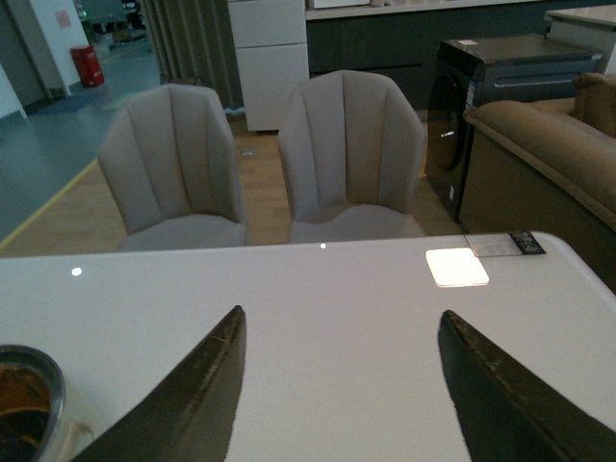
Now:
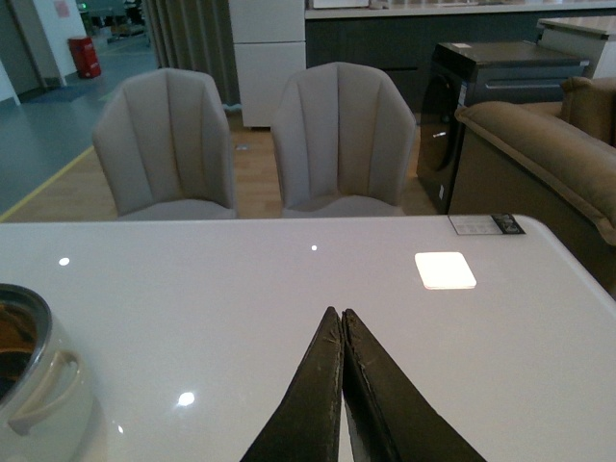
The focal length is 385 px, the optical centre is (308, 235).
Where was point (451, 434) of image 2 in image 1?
on the gripper
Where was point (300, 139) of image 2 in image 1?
[307, 151]
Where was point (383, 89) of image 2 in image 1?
[390, 98]
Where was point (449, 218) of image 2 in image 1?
[466, 238]
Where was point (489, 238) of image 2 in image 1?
[508, 259]
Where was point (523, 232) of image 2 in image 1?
[543, 251]
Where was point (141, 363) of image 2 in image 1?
hidden
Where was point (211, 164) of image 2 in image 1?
[218, 179]
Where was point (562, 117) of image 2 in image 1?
[575, 116]
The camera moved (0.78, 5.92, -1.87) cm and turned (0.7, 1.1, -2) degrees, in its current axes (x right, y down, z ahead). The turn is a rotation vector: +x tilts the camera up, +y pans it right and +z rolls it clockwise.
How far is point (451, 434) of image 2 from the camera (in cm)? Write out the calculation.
Match in image 1: it moves with the camera, so can't triangulate
Depth ≈ 6.2 cm
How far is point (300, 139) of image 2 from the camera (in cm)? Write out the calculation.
Match in image 1: (307, 151)
Lens distortion: small
Without the rotation = (307, 151) rotated by (-0.7, -1.1, 2) degrees = (302, 156)
Shift in y = 156 − 139 = 17 px
Pixels from centre = 156 − 235 = -79 px
Depth = (focal length × move down − pixels from centre × move ahead) / shift = (385 × 5.92 − (-79) × (-1.87)) / 17 = (2279.2 − 147.73) / 17 = 2131.47 / 17 = 125.4 cm
